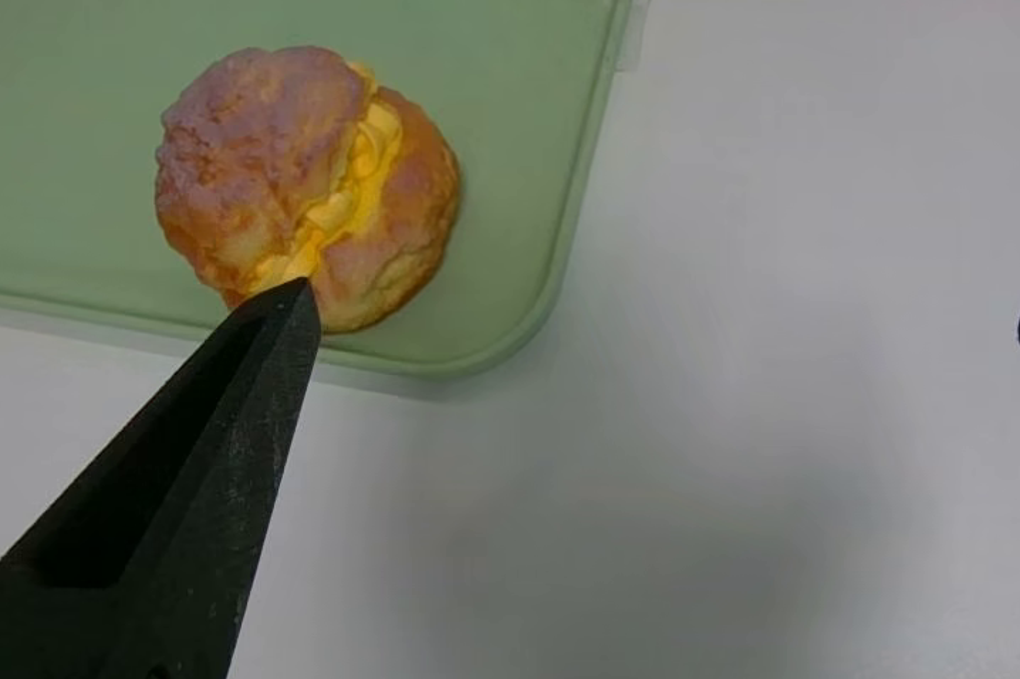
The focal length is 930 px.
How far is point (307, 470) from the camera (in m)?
0.252
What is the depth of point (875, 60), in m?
0.268
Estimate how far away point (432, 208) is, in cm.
24.1
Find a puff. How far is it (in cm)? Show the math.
Position in the image: (306, 186)
Edges: (160, 145), (452, 226)
Apparent size = √((452 - 160)² + (226 - 145)²) = 303 px
True size ≈ 7.5 cm
Distance from the camera = focal length · true size / apparent size = 930 · 7.5 / 303 = 23.0 cm
